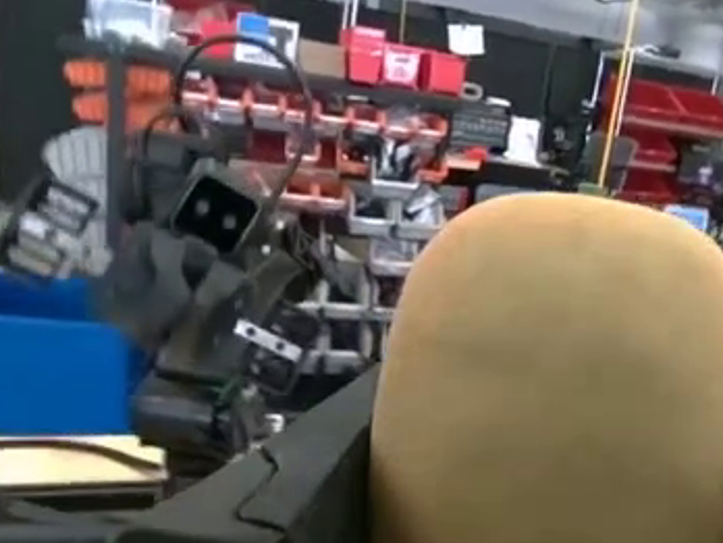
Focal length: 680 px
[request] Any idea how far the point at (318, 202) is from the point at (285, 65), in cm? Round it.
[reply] Roughly 46 centimeters.
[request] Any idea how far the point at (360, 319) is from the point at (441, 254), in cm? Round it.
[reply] Roughly 236 centimeters.
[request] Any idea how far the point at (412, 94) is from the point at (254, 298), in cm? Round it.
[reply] Roughly 196 centimeters.
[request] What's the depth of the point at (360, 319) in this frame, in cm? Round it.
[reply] I'd say 243 centimeters.
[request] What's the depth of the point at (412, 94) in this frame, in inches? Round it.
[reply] Close to 89 inches.
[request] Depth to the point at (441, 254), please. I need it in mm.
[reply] Depth: 84 millimeters.
